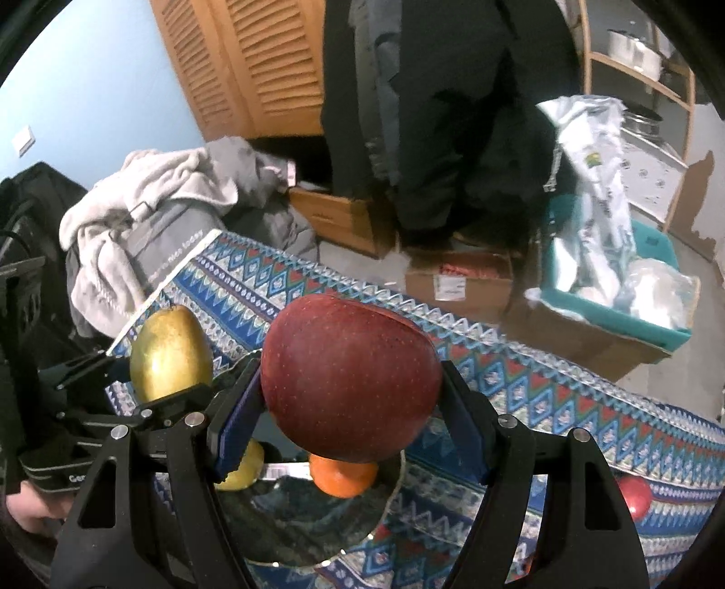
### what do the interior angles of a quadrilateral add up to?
they add up to 360 degrees.

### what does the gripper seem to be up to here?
it seems to be picking up or moving pieces of fruit.

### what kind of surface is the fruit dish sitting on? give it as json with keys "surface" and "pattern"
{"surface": "cloth-covered table", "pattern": "blue, white and red geometric"}

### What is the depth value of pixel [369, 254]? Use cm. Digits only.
90.2

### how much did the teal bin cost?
i can't tell what it cost from a photo.

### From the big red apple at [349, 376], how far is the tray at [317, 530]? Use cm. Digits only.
24.6

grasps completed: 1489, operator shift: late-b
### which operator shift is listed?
the operator shift is late-b.

